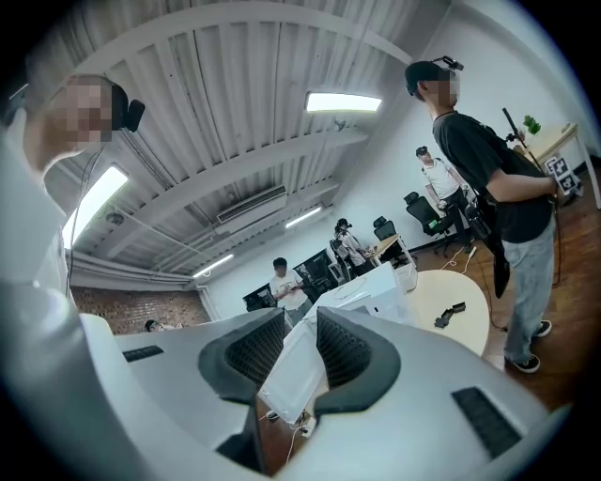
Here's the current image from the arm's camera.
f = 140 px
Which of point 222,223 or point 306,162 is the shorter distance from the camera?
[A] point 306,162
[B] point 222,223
[B]
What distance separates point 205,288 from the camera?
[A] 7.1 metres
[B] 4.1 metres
[B]
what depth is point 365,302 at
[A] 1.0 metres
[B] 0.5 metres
[B]
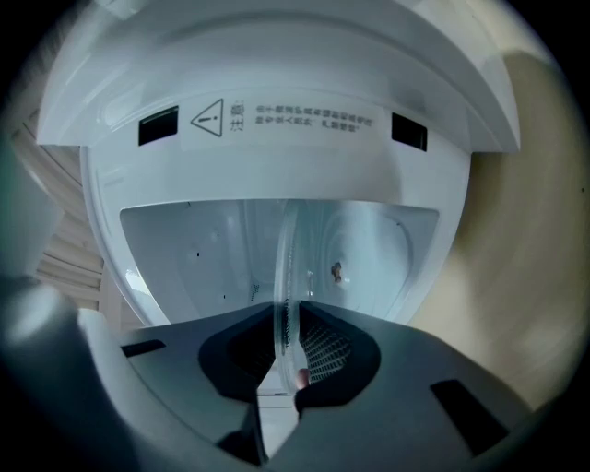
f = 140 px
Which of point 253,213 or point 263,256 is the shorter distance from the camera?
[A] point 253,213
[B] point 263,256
[A]
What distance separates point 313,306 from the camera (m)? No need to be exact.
0.1 metres
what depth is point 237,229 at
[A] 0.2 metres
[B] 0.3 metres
[B]
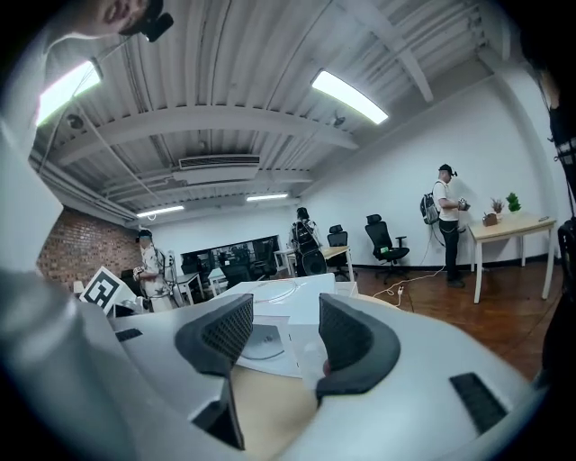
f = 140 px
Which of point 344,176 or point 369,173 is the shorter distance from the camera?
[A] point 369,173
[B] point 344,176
[A]
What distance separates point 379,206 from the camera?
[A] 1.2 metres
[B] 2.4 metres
[B]
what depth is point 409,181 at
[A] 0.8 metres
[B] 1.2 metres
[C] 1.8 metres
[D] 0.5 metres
[C]
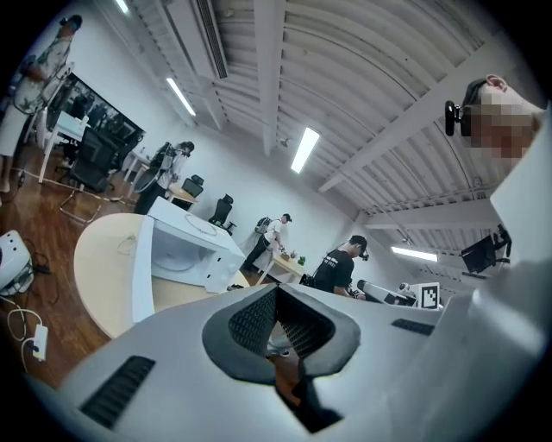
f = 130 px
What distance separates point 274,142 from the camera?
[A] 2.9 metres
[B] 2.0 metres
[A]
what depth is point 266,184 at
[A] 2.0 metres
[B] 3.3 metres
[B]
